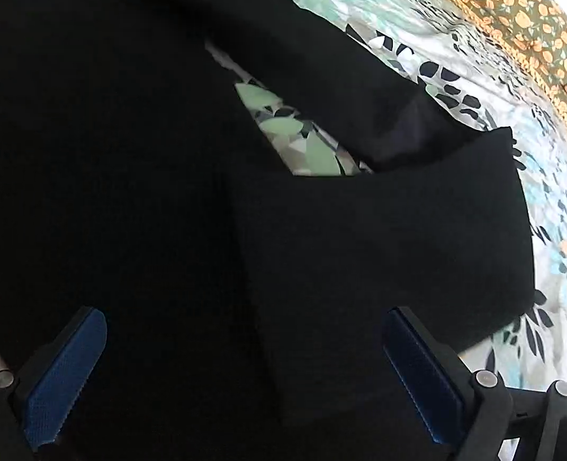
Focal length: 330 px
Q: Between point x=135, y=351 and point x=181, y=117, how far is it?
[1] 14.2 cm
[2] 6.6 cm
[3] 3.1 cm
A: 1
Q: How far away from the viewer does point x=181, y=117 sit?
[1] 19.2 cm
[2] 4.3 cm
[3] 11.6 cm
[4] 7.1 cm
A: 1
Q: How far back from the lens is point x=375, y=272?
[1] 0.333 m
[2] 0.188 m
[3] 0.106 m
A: 2
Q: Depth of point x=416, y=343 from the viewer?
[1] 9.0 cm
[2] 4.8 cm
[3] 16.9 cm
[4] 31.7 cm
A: 1
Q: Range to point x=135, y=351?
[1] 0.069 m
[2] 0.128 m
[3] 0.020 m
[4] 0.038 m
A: 2
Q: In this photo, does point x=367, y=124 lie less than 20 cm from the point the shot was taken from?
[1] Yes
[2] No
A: 2
